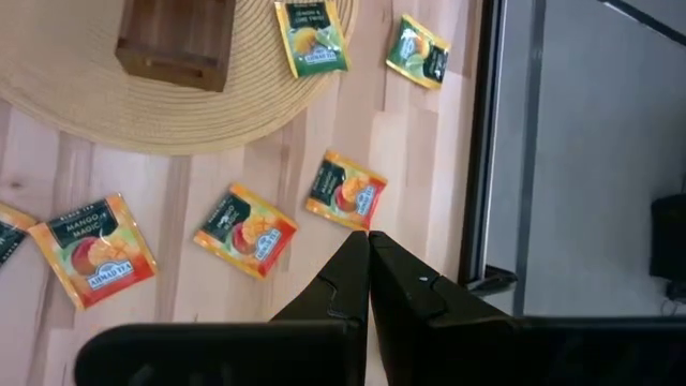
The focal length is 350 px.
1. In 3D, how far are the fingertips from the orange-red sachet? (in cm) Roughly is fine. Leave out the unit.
26
